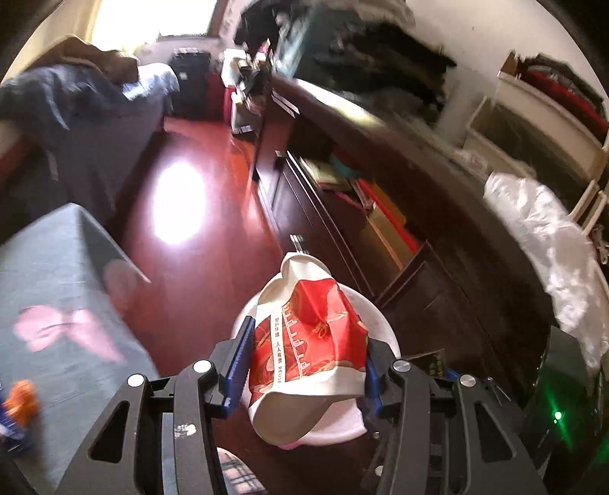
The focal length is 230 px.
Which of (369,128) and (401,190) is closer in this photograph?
(401,190)

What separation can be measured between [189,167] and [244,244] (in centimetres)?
73.3

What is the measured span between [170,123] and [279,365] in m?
2.417

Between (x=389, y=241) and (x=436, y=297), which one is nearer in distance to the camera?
(x=436, y=297)

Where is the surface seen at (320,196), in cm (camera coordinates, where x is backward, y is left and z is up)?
(-62.9, -5.5, 18.2)

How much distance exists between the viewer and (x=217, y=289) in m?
0.774

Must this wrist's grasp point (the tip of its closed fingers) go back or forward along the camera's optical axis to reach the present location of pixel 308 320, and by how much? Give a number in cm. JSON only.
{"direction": "back", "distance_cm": 3.8}

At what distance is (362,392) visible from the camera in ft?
0.243

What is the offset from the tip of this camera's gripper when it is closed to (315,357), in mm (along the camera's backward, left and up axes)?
(51, -6, 0)

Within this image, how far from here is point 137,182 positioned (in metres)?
1.019

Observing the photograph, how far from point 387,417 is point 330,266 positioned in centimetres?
51.8

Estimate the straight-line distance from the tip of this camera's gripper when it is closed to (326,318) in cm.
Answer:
4.6

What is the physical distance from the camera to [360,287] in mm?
471

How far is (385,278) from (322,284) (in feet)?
1.372

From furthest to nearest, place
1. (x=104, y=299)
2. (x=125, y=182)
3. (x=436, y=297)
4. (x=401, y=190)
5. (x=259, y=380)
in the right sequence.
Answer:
(x=125, y=182) → (x=401, y=190) → (x=436, y=297) → (x=104, y=299) → (x=259, y=380)

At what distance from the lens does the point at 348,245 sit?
1.697ft

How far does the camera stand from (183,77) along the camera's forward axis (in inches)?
61.34

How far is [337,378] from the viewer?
0.071m

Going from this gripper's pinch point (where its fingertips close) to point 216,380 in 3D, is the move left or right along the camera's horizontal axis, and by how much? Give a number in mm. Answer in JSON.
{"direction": "left", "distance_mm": 30}

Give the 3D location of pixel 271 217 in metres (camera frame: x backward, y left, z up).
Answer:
(-1.002, 0.126, 0.193)

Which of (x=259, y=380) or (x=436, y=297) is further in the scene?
(x=436, y=297)

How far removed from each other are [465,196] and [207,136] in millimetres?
1933

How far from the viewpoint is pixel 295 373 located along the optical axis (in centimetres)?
7.9

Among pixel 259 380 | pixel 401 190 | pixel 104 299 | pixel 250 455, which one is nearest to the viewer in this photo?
pixel 259 380

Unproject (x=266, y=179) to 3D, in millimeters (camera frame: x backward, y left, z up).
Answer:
(-1046, 163, 390)

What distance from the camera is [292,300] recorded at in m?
0.104

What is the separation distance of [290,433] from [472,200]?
30.2 cm
